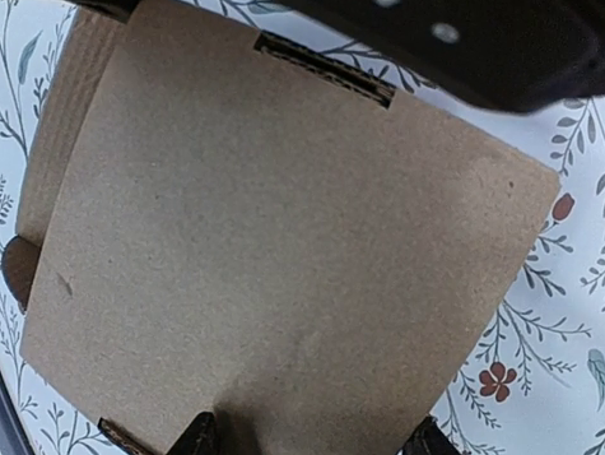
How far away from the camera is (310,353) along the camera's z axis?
8.8 centimetres

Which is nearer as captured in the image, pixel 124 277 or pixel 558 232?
pixel 124 277

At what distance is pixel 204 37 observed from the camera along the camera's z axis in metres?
0.087

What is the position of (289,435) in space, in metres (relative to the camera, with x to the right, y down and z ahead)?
(-0.003, 0.047, 0.091)

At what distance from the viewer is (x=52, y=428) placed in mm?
190

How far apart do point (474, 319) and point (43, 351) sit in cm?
11.2

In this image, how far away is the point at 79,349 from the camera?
0.335 ft

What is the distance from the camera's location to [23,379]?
193 mm

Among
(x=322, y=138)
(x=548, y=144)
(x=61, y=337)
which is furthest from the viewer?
(x=548, y=144)

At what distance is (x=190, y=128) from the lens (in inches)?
3.52

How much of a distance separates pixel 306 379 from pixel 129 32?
0.293ft

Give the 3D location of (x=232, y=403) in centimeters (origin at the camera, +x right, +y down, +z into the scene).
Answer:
(-1.6, 4.0, 9.3)

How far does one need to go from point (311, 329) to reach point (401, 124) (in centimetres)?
4.5

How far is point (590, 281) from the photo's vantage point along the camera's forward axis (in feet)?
0.403

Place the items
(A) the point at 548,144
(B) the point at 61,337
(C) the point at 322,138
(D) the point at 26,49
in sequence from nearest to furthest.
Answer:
1. (C) the point at 322,138
2. (B) the point at 61,337
3. (A) the point at 548,144
4. (D) the point at 26,49

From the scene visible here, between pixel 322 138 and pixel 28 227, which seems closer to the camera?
pixel 322 138

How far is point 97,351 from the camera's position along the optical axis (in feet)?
0.331

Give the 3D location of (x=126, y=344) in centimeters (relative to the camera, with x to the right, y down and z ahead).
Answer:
(-4.3, 2.9, 9.8)

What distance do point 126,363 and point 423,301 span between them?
0.236ft

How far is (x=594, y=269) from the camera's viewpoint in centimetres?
12.2

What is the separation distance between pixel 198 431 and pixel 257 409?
0.015 meters

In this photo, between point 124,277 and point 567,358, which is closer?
point 124,277

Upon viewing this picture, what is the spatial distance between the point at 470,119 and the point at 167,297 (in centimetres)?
10.5
